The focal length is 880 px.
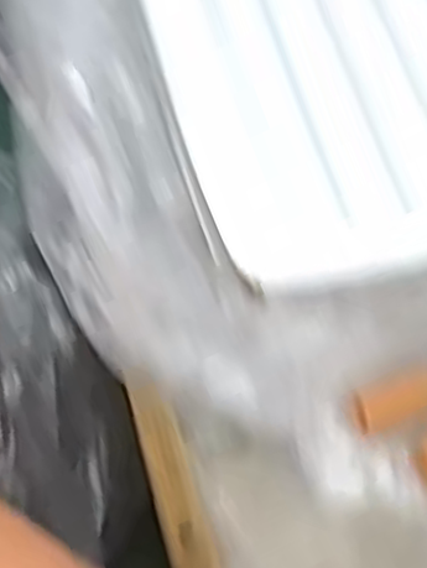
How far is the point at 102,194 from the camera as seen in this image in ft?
1.53

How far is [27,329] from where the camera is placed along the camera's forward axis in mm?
696

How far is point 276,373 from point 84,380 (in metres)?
0.45

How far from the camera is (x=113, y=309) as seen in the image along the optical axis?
42.3 cm

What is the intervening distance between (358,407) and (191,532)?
0.336 ft

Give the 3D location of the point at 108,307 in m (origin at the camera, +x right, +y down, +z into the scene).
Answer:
(-0.051, 0.012, 0.425)

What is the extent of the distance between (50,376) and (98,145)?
0.938 feet

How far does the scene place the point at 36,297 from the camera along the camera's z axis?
2.362 ft

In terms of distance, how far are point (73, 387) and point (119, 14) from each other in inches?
15.69

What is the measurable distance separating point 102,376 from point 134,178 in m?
0.41

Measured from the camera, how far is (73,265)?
44.0cm

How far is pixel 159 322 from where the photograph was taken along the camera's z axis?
41.7 cm

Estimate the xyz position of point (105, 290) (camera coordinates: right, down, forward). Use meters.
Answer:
(-0.053, 0.003, 0.432)

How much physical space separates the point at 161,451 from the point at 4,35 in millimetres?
270

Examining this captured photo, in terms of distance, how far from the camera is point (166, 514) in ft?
1.36

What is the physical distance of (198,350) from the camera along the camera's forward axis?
413 mm

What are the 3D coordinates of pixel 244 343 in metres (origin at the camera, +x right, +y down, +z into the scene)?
(0.015, 0.028, 0.414)

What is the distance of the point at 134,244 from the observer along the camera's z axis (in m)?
0.45
